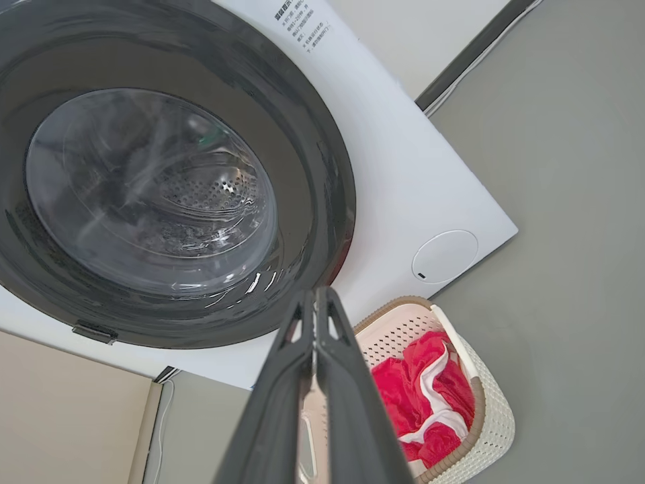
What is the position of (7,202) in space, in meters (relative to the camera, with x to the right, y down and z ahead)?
(-0.358, -0.045, 0.354)

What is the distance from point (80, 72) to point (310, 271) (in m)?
0.329

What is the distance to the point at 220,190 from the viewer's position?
0.437 m

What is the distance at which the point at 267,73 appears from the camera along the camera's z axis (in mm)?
293

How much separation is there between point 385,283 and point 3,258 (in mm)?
514

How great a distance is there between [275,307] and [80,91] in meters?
0.356

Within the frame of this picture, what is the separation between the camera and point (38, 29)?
0.253 meters

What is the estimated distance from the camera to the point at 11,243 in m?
0.381

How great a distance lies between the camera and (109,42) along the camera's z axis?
0.873ft

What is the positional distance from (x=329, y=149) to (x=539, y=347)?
385mm

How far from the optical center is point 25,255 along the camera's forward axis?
0.397 metres

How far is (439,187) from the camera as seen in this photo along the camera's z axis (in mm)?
422

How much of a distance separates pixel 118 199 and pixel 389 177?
1.142ft

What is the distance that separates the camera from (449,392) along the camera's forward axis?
1.474ft

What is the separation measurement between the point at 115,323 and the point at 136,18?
417 mm

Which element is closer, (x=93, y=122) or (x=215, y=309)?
(x=93, y=122)

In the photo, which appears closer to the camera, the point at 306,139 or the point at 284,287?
the point at 306,139

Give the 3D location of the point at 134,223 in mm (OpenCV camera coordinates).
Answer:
(-263, -26, 451)

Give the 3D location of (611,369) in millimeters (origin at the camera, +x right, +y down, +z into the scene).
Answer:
(336, 148, 387)

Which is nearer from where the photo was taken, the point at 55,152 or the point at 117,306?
the point at 55,152

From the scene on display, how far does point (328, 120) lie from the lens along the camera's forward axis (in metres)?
0.320
